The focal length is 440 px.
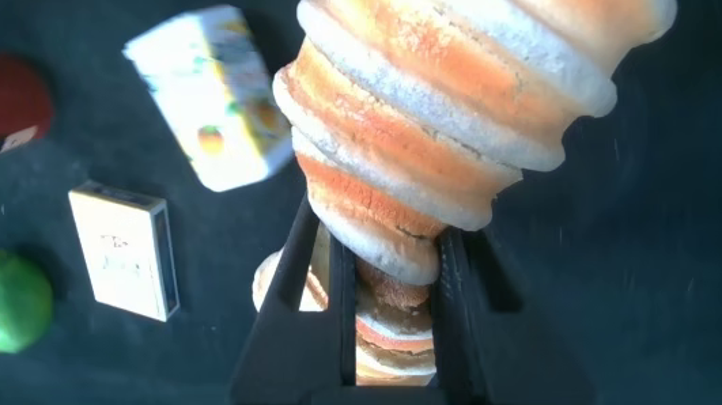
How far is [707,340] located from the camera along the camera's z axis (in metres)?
0.230

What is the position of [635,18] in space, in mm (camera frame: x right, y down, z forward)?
(46, -31, 74)

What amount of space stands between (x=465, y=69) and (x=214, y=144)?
0.162m

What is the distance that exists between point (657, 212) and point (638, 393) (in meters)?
0.118

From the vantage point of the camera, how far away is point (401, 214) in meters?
0.086

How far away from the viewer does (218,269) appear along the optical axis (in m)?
0.304

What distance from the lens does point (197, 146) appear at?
0.691 ft

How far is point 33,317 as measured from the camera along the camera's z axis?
13.24 inches

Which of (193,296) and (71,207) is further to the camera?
(193,296)

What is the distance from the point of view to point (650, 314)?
0.232 metres

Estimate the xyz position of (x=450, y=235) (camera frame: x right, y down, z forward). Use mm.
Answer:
(18, 7, 91)

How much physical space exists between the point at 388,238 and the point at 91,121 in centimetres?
26.1

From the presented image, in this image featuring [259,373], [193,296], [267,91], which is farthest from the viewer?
[193,296]

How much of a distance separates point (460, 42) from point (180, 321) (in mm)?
335

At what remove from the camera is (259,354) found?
69mm

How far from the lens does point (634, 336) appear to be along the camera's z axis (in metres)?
0.241

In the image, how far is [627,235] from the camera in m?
0.216

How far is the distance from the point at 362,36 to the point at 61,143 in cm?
29.3

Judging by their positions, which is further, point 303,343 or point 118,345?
point 118,345

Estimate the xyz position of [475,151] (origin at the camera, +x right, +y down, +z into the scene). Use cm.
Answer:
(2.0, -0.9, 7.9)

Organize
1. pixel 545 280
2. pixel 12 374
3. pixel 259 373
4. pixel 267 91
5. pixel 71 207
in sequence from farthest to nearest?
pixel 12 374 → pixel 71 207 → pixel 545 280 → pixel 267 91 → pixel 259 373

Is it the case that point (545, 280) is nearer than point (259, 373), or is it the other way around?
point (259, 373)
